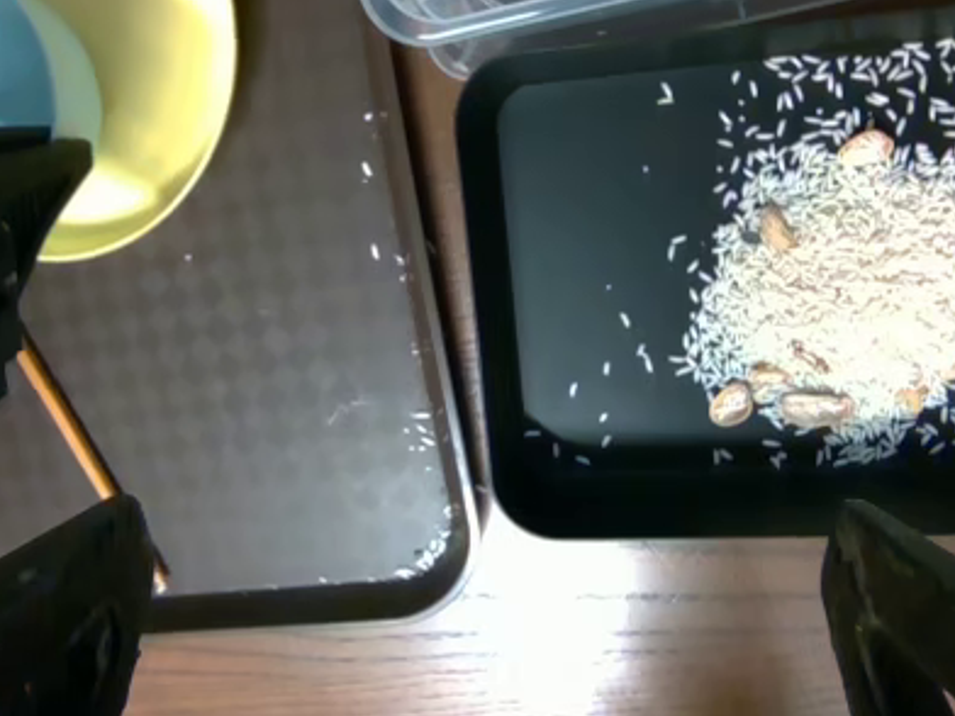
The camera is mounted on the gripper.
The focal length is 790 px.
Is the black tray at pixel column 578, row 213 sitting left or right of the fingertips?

right

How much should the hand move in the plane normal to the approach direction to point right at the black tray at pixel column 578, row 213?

right 4.0 cm and down 3.9 cm

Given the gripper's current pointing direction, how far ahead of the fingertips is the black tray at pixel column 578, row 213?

23.4 cm

